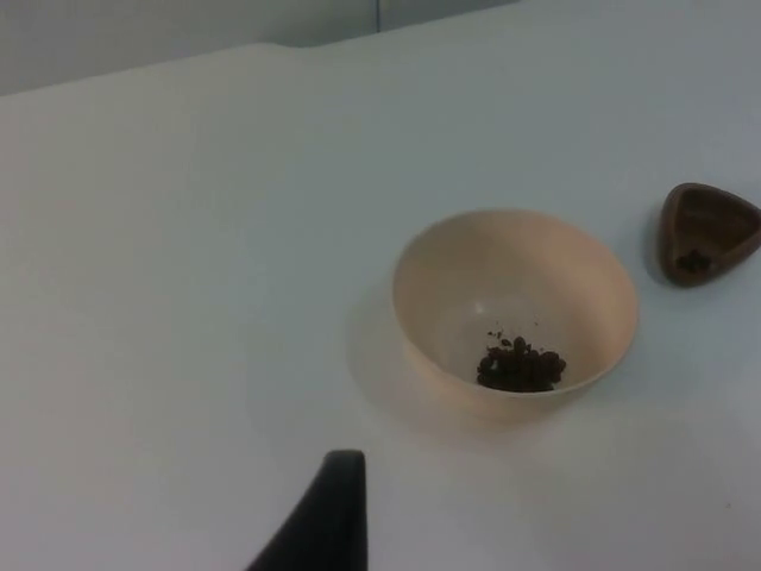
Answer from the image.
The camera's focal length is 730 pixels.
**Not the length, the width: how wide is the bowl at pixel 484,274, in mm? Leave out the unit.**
139

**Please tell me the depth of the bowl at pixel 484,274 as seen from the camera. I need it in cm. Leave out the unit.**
49.7

